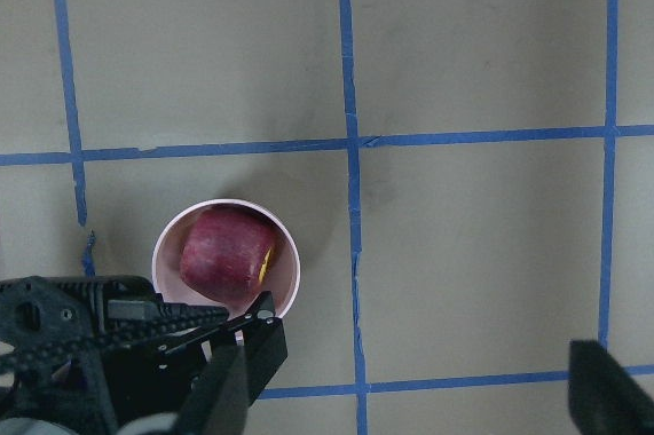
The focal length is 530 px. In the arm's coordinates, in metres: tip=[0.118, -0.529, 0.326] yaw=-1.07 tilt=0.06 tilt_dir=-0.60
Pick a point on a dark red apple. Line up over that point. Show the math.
Dark red apple: at (230, 243)
Spot straight below the gripper: (362, 200)
Offset right in the picture ≈ -0.106 m
Offset up in the picture ≈ -0.022 m
Picture right, in the arm's axes = (cos(yaw), sin(yaw)) = (cos(-1.07), sin(-1.07)) = (0.480, -0.877)
Picture up, in the arm's axes = (-sin(yaw), cos(yaw)) = (0.877, 0.480)
Move = offset right × picture right + offset up × picture up = -0.106 × (0.480, -0.877) + (-0.022) × (0.877, 0.480) = (-0.070, 0.082) m
New position = tip + move = (0.118, -0.529) + (-0.070, 0.082) = (0.048, -0.447) m
Distance to move = √((-0.070)² + 0.082²) = 0.108 m
Lined up already (within 0.02 m)? 0.108 ≥ 0.02, so no
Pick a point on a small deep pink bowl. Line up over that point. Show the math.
Small deep pink bowl: at (282, 279)
Spot straight below the gripper: (362, 200)
Offset right in the picture ≈ -0.070 m
Offset up in the picture ≈ -0.059 m
Picture right, in the arm's axes = (cos(yaw), sin(yaw)) = (cos(-1.07), sin(-1.07)) = (0.480, -0.877)
Picture up, in the arm's axes = (-sin(yaw), cos(yaw)) = (0.877, 0.480)
Move = offset right × picture right + offset up × picture up = -0.070 × (0.480, -0.877) + (-0.059) × (0.877, 0.480) = (-0.085, 0.033) m
New position = tip + move = (0.118, -0.529) + (-0.085, 0.033) = (0.033, -0.496) m
Distance to move = √((-0.085)² + 0.033²) = 0.091 m
Lined up already (within 0.02 m)? 0.091 ≥ 0.02, so no
